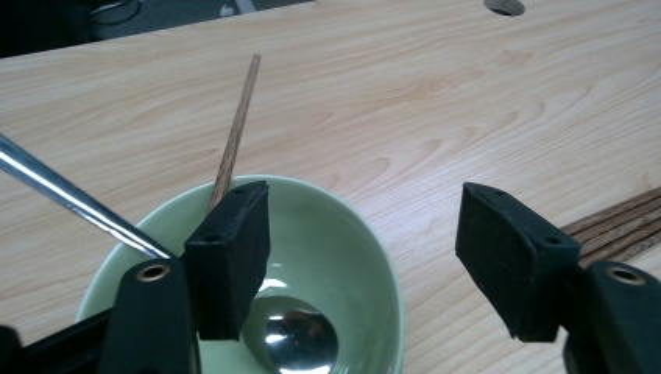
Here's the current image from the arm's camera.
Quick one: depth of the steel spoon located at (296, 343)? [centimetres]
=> 15.1
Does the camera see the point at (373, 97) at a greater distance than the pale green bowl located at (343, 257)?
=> Yes.
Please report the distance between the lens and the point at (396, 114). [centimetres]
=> 28.9
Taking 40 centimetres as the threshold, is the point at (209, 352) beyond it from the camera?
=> No.
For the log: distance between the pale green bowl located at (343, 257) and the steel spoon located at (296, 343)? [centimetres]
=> 4.5
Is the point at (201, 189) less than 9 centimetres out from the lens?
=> No.
